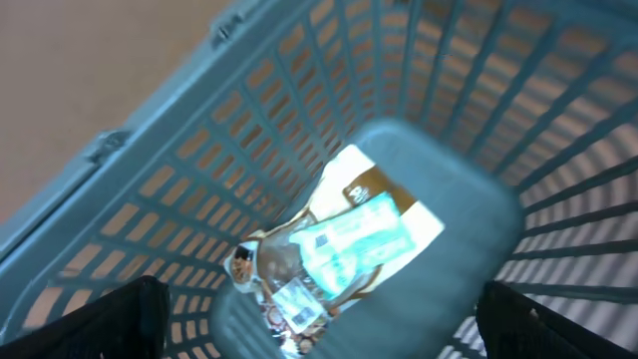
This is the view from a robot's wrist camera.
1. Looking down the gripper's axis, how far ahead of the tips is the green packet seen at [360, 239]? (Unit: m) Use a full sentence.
The remaining forward travel before the fingers are even with the green packet seen at [360, 239] is 0.219 meters.
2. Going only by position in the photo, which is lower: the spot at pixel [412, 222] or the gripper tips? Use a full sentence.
The gripper tips are lower in the photo.
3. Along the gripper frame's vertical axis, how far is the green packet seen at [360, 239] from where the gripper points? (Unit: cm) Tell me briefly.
It's 14.2 centimeters down.
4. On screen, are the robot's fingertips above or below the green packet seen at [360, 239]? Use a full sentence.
In the picture, the robot's fingertips are below the green packet seen at [360, 239].
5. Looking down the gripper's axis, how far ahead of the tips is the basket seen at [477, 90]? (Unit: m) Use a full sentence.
The remaining forward travel before the fingers are even with the basket seen at [477, 90] is 0.235 meters.
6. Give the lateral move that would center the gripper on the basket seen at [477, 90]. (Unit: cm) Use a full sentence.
The arm's lateral step to align the jaws with the basket seen at [477, 90] is 14.6 centimeters right.
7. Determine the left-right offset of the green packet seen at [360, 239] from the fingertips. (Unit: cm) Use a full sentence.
To be in line with the green packet seen at [360, 239], the fingertips should slide 4.4 centimeters right.
